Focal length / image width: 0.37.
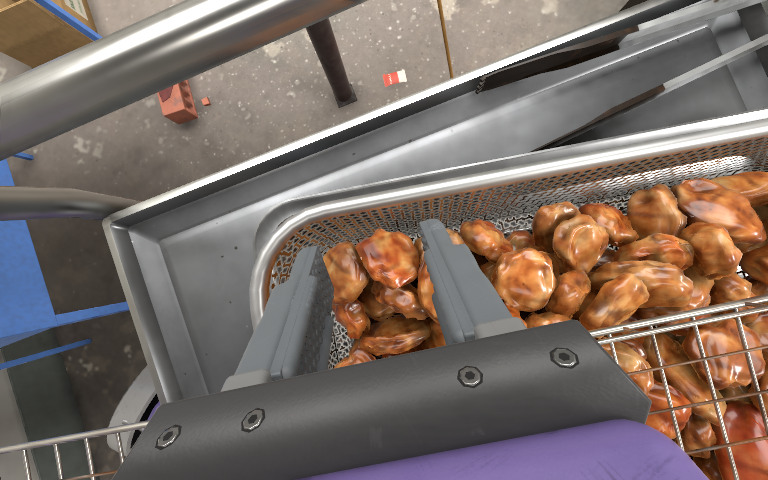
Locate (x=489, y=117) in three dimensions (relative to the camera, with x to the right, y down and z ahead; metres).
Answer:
(0.084, -0.098, 0.241)

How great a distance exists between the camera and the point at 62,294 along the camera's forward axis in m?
1.179

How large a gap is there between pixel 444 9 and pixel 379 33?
0.845ft

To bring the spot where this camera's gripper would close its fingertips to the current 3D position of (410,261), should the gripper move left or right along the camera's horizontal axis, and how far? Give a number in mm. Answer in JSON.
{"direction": "right", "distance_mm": 21}

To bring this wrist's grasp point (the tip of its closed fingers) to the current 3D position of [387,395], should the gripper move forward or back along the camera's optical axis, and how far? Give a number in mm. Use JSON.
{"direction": "back", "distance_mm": 96}

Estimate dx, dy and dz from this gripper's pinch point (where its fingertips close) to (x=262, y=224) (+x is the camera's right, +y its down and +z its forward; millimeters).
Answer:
(-84, -20, 65)

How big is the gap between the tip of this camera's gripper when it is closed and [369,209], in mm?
25

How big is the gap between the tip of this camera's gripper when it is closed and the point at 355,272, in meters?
0.041

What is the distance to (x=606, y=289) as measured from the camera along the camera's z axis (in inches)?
6.61

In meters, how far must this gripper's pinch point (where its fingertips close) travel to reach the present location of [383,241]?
0.038

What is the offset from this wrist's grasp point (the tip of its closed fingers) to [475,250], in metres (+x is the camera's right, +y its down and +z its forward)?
(0.064, -0.002, 0.041)

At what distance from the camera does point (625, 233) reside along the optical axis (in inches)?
7.79

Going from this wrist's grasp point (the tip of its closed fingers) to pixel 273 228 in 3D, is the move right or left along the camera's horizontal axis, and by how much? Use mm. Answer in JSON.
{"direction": "left", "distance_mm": 75}

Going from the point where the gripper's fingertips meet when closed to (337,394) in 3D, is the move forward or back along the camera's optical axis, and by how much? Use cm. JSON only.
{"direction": "back", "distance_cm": 9.3}

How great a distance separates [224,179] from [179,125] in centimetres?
121.6

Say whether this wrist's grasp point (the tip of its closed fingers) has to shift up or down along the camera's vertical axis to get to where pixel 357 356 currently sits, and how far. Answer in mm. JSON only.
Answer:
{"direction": "down", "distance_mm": 70}

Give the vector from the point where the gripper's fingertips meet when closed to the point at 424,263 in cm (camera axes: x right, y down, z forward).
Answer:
(3.0, 0.6, 3.2)

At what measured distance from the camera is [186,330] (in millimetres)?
250

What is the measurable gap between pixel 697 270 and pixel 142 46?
0.310m

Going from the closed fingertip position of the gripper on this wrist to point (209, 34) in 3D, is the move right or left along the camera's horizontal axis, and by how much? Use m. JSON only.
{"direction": "left", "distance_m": 0.058}
